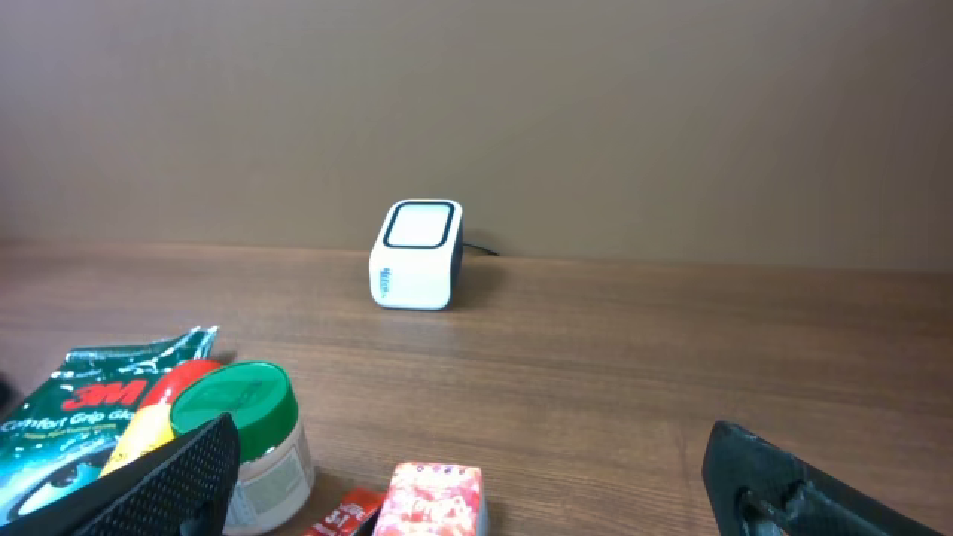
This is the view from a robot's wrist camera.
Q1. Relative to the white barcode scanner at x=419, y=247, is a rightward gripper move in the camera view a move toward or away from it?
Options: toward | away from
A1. away from

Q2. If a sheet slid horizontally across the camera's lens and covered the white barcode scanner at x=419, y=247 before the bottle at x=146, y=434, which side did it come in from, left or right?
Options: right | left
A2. right

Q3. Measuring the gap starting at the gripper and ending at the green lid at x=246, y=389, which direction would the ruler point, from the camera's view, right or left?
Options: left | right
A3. left

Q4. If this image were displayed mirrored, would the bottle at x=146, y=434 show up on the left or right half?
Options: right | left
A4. right

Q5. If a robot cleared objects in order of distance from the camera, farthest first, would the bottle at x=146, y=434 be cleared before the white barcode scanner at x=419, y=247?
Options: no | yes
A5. no

